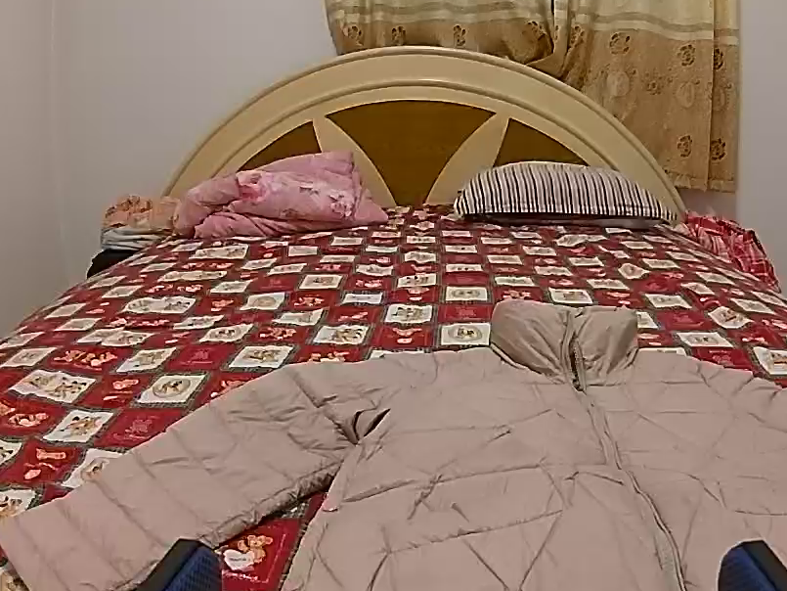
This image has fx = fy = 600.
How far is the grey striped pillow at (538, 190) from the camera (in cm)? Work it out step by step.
Physical size ≈ 52.6 cm
Opposite edges: (462, 188), (654, 195)
Size in the image = √((654 - 462)² + (195 - 188)²) = 192 px
Depth = focal length · physical size / size in the image = 600 · 52.6 / 192 = 164.4 cm
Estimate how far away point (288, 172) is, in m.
1.548
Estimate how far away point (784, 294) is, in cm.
207.2
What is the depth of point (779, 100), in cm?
177.7
